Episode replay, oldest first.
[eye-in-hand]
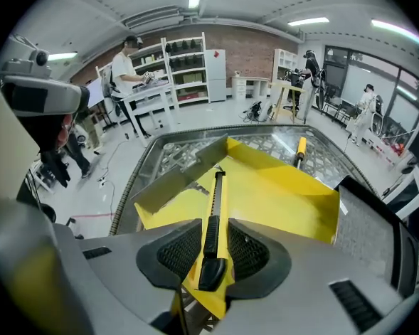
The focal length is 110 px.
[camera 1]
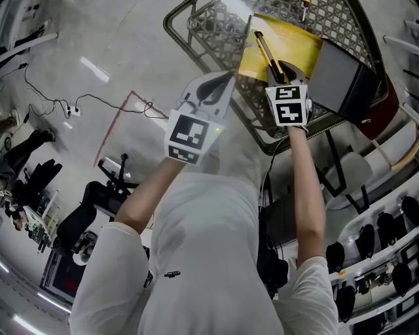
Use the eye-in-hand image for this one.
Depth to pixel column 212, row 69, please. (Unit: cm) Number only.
235.7

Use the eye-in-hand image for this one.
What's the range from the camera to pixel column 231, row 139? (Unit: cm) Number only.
19.9

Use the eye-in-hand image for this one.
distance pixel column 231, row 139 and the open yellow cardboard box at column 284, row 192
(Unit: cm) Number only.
13.5

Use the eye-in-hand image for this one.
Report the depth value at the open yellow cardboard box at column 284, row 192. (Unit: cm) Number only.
15.7

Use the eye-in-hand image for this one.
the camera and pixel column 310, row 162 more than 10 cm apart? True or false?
true

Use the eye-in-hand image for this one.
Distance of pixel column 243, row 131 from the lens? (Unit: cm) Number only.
32.7

